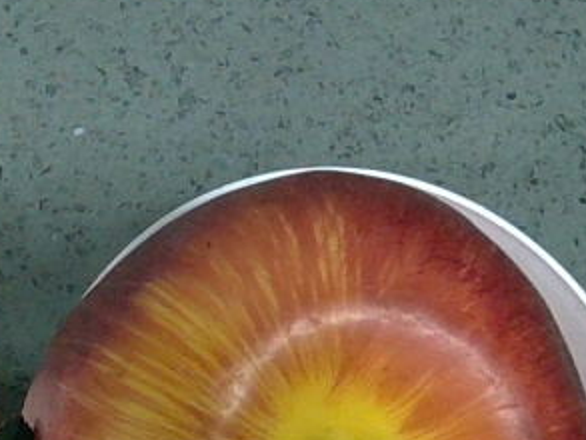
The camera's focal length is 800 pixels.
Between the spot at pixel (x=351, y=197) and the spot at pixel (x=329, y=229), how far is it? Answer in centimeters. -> 0.6 centimeters
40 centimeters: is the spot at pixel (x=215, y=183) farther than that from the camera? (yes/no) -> No
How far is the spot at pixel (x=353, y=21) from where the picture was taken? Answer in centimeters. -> 23.4 centimeters
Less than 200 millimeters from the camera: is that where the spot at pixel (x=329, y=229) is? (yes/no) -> Yes
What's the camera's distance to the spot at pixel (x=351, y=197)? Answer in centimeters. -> 9.8 centimeters
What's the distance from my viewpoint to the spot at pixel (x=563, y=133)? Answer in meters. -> 0.235 meters
